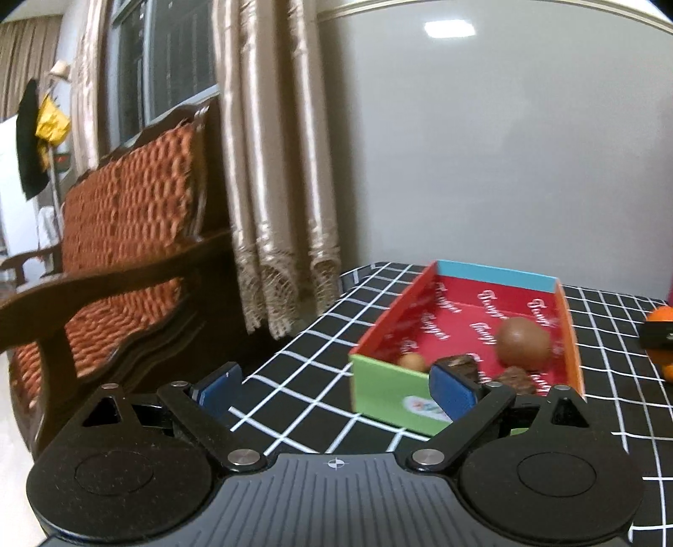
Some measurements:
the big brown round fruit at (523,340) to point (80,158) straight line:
2.084 m
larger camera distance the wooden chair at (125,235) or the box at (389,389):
the wooden chair
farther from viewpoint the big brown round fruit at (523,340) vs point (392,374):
the big brown round fruit at (523,340)
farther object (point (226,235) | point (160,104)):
point (160,104)
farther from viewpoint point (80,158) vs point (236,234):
point (80,158)
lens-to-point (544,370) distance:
0.247 m
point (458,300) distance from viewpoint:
0.397 m
